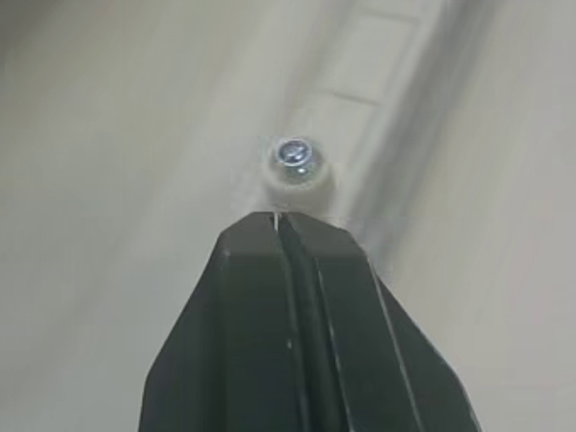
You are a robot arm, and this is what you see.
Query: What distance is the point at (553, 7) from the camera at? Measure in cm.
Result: 18.4 centimeters
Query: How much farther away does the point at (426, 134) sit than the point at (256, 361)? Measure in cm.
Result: 10.1 centimeters
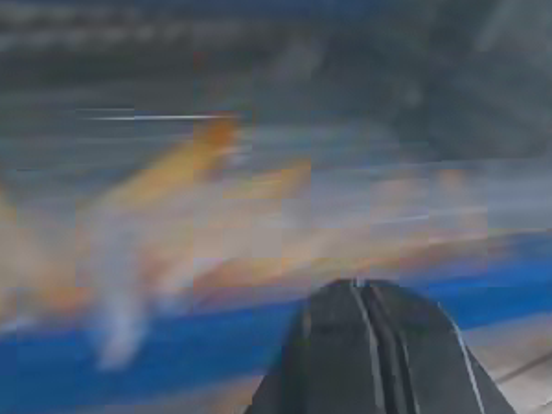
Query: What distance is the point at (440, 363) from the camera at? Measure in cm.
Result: 7.4 centimeters
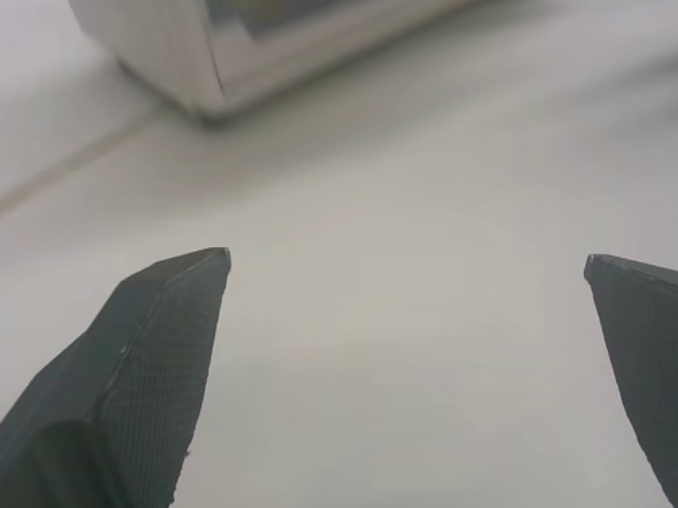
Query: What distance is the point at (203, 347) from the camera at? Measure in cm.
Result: 8.9 centimeters
